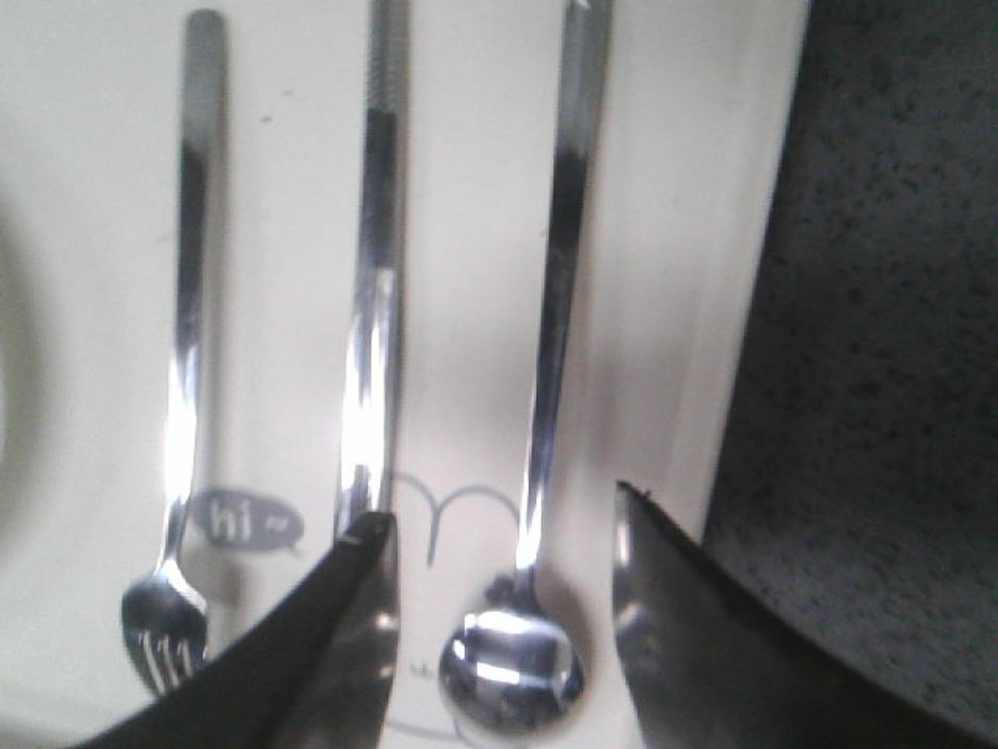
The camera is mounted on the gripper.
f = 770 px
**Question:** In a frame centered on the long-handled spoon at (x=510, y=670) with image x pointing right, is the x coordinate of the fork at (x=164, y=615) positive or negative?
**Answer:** Negative.

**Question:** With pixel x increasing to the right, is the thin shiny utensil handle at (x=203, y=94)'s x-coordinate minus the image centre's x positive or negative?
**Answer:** Negative.

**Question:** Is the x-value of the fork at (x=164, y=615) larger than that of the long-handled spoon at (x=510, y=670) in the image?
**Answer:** No.

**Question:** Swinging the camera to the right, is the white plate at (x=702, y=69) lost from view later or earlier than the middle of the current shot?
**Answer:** Later.

